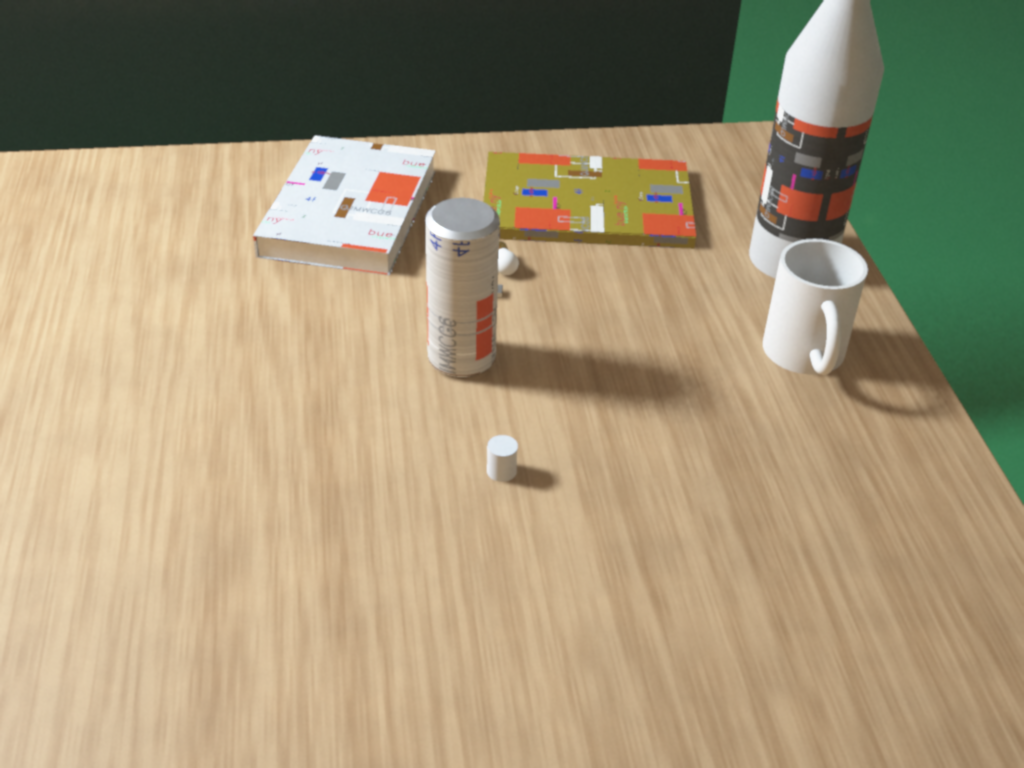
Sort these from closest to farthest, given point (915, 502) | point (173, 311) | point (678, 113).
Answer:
point (915, 502) → point (173, 311) → point (678, 113)

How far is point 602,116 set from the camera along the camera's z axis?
59.71 inches

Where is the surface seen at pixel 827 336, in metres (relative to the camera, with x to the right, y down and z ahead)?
(0.232, -0.035, 0.919)

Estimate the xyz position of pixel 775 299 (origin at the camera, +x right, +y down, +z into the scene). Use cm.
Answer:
(20.4, -6.5, 96.7)

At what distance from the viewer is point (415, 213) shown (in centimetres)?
113.4

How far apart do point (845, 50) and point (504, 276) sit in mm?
328

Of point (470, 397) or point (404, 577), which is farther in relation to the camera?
point (470, 397)

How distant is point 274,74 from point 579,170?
442 millimetres

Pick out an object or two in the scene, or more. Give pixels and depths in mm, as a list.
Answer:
- mug [814, 308]: 939 mm
- book [591, 199]: 1139 mm

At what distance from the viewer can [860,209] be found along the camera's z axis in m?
2.59

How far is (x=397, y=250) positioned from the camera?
1085 mm

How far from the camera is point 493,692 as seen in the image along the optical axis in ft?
2.44

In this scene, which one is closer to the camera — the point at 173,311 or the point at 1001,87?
the point at 173,311

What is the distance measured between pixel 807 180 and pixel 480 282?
0.971ft

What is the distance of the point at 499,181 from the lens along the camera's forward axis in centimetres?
115.8

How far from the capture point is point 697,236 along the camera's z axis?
112.2 cm

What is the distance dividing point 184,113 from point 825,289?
83.3 cm

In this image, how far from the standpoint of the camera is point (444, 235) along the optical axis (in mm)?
878
